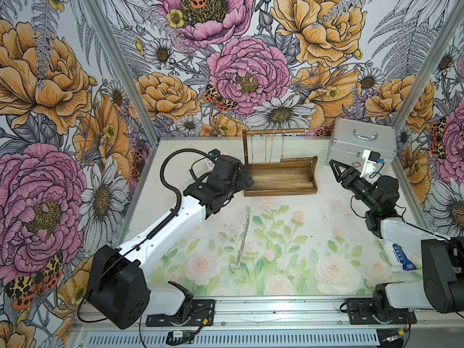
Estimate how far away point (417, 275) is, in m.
0.83
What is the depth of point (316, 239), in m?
0.91
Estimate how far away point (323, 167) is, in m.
1.13
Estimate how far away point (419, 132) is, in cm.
105.5
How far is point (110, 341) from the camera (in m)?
0.71
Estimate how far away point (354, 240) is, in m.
0.92
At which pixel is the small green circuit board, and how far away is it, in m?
(173, 336), 0.731 m
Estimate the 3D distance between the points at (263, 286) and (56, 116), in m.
0.79
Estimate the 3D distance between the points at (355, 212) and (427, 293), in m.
0.32
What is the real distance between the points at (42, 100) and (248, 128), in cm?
78.0
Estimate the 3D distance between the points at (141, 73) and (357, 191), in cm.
94.0
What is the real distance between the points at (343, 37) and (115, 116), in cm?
90.8
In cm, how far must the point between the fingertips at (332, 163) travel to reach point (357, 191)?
13.2
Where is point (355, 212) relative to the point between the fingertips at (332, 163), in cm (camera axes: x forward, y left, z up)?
-6.5, -5.4, -15.6
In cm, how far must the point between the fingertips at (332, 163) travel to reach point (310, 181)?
23.8
